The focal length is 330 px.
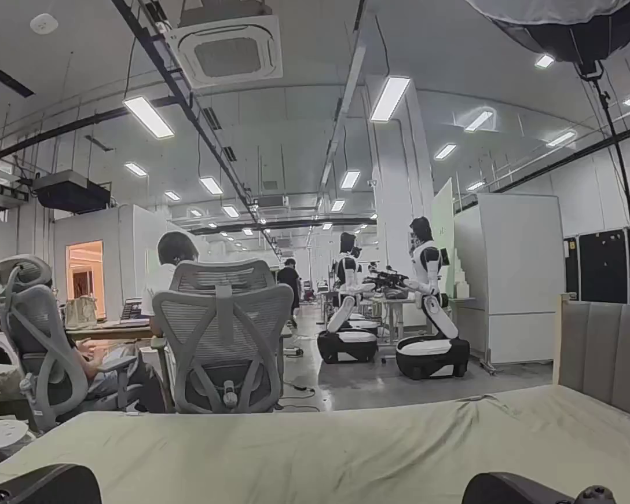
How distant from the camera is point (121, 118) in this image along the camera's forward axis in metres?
5.84

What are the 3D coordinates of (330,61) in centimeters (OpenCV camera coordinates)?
(33.8, -339.9, 531.8)

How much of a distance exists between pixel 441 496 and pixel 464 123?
7947 millimetres

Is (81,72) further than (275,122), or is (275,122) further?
(275,122)

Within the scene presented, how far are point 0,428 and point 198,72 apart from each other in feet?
11.38

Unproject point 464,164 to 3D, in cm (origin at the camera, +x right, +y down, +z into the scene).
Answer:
(383.0, -234.6, 790.4)

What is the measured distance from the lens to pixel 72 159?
5.90m

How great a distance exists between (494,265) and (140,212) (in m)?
6.72

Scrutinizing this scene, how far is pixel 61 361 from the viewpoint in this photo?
1040 millimetres

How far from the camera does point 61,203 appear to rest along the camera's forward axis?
218.35 inches

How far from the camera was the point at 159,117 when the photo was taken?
13.112ft

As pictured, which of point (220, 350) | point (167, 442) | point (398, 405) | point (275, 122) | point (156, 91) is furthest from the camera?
point (275, 122)

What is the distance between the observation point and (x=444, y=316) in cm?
300.6

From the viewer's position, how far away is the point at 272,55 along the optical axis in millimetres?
2996

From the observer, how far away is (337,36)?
4.62 meters

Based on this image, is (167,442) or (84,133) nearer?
(167,442)

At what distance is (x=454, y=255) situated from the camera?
3.84 metres

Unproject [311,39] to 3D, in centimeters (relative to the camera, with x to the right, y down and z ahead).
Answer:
(2.5, -344.8, 470.9)

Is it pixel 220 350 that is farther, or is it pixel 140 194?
pixel 140 194

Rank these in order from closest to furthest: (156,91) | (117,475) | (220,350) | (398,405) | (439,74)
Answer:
(117,475) < (220,350) < (398,405) < (156,91) < (439,74)

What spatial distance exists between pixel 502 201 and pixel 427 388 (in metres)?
1.99

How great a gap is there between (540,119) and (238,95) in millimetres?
6972

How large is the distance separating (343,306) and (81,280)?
239.38 inches
